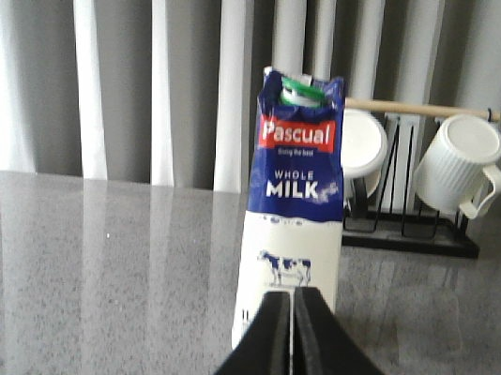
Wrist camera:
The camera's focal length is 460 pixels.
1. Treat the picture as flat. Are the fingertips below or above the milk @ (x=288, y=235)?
Below.
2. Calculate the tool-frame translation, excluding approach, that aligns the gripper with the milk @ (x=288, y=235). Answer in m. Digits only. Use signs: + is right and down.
(-0.005, 0.055)
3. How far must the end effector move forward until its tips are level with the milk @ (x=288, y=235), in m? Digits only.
0.185
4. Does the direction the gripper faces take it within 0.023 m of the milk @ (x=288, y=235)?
No.
